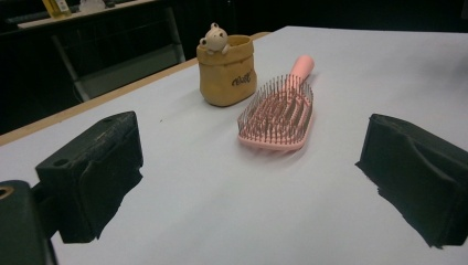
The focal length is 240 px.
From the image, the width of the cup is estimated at 0.08 metres.
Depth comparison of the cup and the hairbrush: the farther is the cup.
